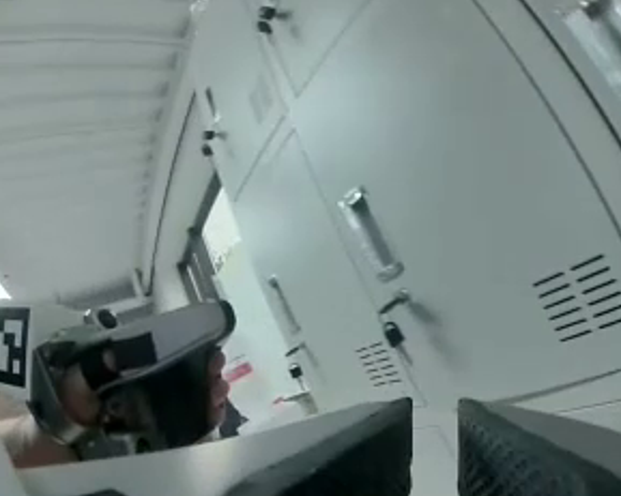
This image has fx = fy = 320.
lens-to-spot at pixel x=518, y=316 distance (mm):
239
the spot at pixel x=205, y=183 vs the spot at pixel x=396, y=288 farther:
spot at pixel x=205, y=183
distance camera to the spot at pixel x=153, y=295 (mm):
4563
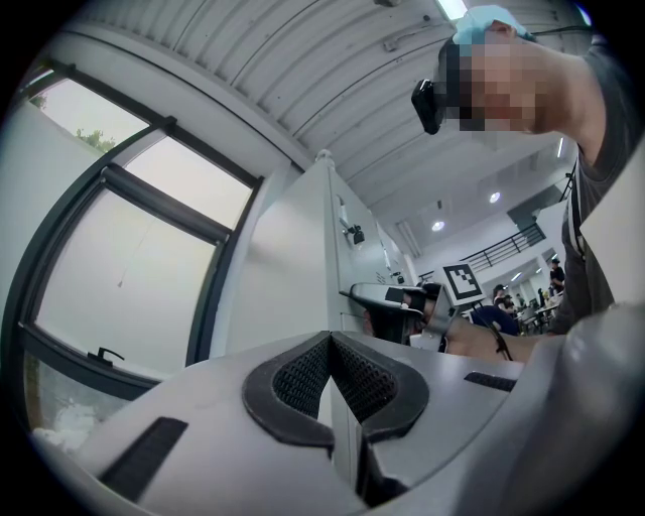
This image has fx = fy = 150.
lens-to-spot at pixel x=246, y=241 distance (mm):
729
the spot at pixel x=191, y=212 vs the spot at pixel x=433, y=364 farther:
spot at pixel x=191, y=212
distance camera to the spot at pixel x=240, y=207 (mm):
1018
